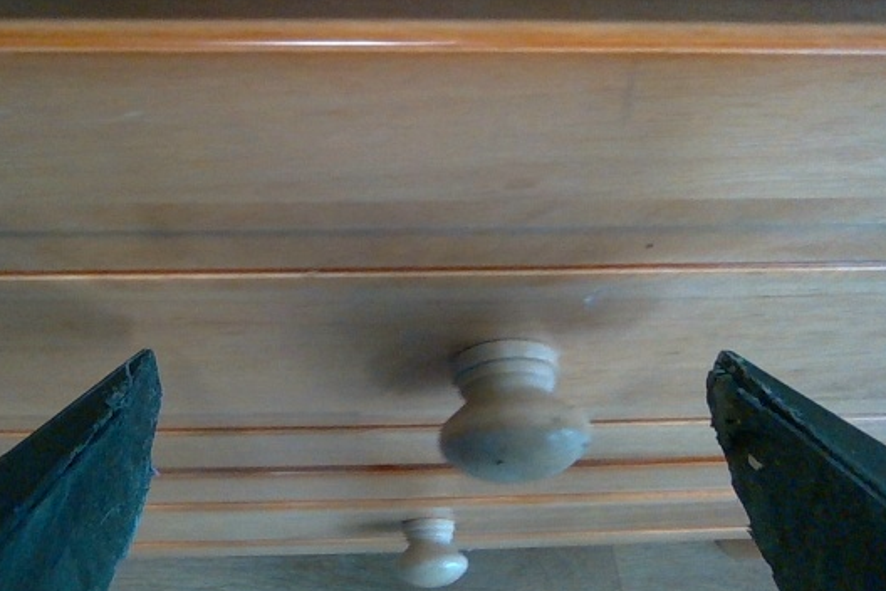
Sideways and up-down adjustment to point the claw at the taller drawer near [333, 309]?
0.5 inches left, 0.3 inches up
